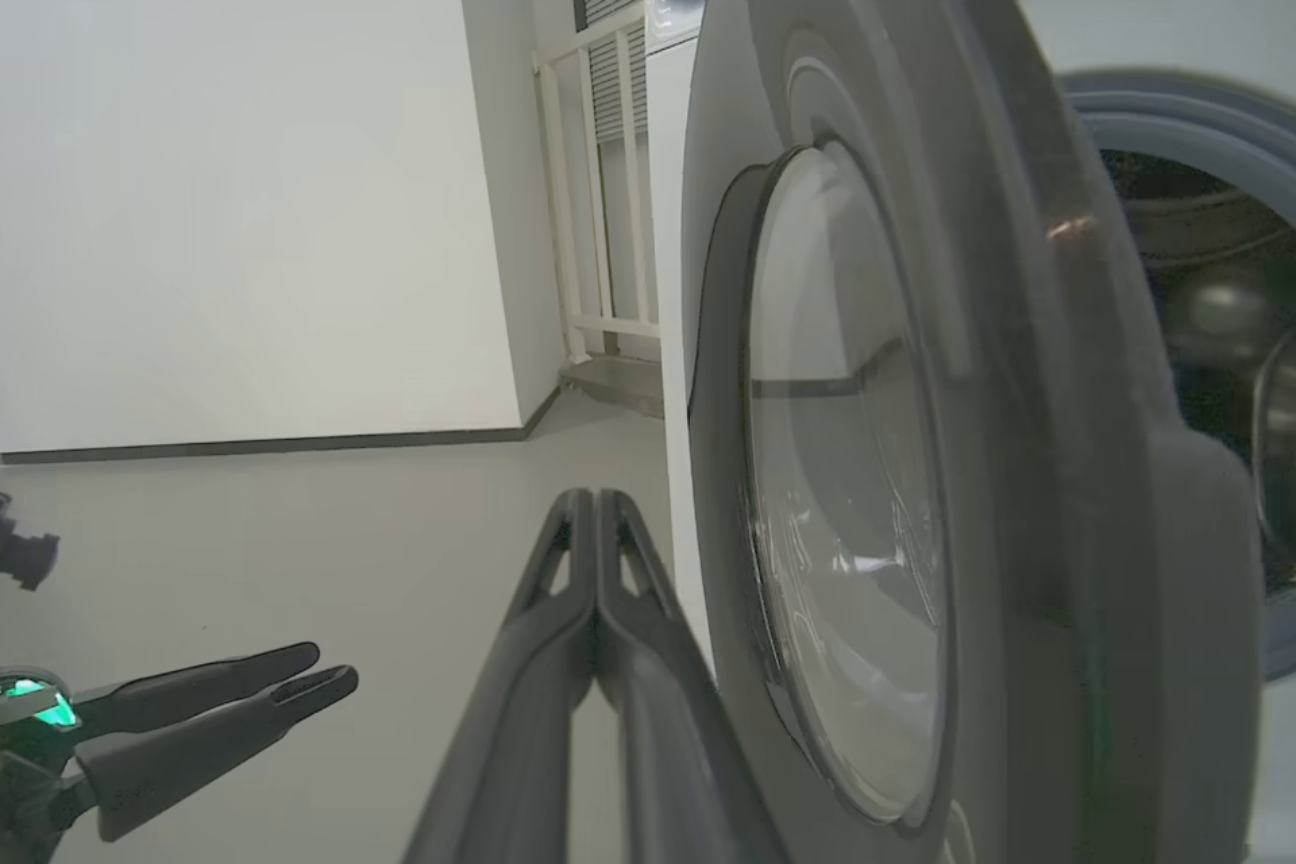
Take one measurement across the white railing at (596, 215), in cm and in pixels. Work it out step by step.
True size: about 80.4 cm
Edges: (588, 27), (603, 342)
Size in the image = sqrt((603 - 588)^2 + (342 - 27)^2) = 315 px
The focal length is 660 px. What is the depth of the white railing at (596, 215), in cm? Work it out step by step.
Depth = focal length * true size / size in the image = 660 * 80.4 / 315 = 168.5 cm
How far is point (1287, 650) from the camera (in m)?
0.28
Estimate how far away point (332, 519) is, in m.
1.31
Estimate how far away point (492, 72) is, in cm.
150.3
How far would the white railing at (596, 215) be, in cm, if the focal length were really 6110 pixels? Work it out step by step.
Depth = focal length * true size / size in the image = 6110 * 80.4 / 315 = 1559.5 cm
